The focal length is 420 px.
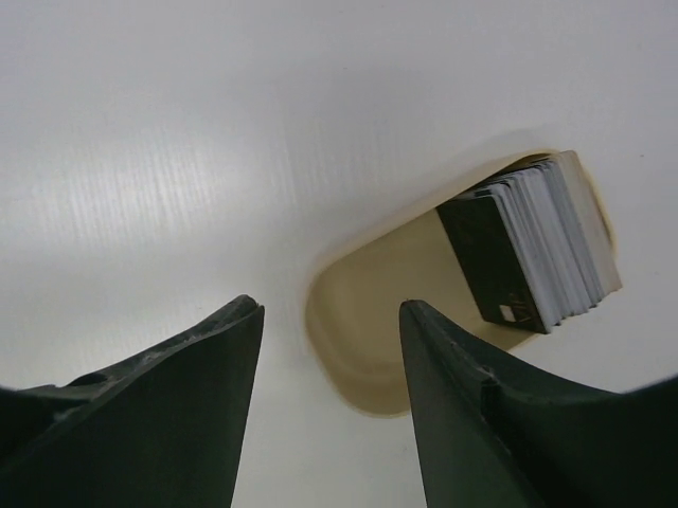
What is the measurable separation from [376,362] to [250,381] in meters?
0.171

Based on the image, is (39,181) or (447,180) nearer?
(39,181)

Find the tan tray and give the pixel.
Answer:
(392, 318)

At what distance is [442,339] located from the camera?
0.324 ft

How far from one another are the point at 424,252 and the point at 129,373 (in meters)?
0.234

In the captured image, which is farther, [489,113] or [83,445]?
[489,113]

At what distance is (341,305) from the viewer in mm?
283

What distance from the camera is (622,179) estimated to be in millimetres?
318

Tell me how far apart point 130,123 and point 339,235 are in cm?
14.4

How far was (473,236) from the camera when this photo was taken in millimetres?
260

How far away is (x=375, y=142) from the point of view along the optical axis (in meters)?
0.276

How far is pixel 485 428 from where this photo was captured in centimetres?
6.7

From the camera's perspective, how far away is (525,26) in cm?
29.2

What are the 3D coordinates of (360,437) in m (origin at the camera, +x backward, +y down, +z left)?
(-0.298, 0.131, -0.013)

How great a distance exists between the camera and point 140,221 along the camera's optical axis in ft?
0.828

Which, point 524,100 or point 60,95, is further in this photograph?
point 524,100

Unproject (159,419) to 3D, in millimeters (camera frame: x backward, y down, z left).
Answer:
(-64, 26, 28)

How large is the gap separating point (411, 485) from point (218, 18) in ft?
1.134
